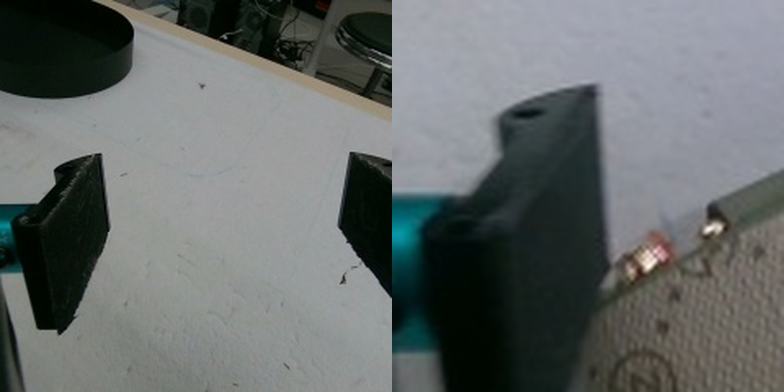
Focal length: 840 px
distance camera point (674, 66) -> 13.9 centimeters
distance camera point (455, 97) -> 13.8 centimeters
distance camera point (612, 1) -> 14.4 centimeters
distance camera point (458, 186) -> 13.2 centimeters
distance camera point (443, 232) -> 7.6 centimeters
distance camera point (493, 363) -> 7.8 centimeters
What is the direct line distance between point (493, 363) and point (443, 232)? -> 1.2 centimeters
If I'm looking through this camera, how far away is point (693, 140)? -> 13.4 centimeters
